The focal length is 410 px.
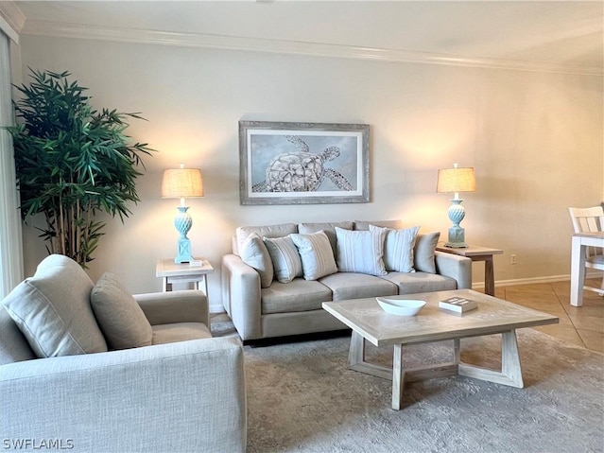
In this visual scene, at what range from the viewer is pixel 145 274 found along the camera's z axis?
381 centimetres

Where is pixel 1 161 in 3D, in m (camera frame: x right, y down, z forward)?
(-2.09, -0.45, 2.87)

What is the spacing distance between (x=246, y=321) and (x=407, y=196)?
244 cm

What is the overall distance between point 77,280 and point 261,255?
1.53m

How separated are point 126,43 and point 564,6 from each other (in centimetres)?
368

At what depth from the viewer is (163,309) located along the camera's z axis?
2.46 metres

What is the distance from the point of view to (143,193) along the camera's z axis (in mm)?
3754

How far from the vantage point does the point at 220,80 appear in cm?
391

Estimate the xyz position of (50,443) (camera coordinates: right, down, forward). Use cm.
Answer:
(-89, 77, 146)

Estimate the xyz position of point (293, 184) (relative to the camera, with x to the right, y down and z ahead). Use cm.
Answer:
(-9, -42, 416)

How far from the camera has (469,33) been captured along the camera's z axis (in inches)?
152

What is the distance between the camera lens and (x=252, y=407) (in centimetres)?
223

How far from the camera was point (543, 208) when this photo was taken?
16.7ft

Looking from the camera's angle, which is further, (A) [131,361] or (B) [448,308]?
(B) [448,308]

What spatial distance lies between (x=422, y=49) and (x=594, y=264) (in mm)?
2734

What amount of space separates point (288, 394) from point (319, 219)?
2.20m

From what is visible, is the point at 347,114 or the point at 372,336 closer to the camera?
the point at 372,336

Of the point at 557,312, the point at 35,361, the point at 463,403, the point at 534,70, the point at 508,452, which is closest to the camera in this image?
the point at 35,361

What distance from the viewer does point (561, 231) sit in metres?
5.20

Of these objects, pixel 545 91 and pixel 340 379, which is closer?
pixel 340 379

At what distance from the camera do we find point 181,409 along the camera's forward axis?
1602 mm

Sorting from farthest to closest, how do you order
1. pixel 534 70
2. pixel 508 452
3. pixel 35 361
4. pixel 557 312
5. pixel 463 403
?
1. pixel 534 70
2. pixel 557 312
3. pixel 463 403
4. pixel 508 452
5. pixel 35 361

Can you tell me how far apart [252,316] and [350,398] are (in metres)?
1.01
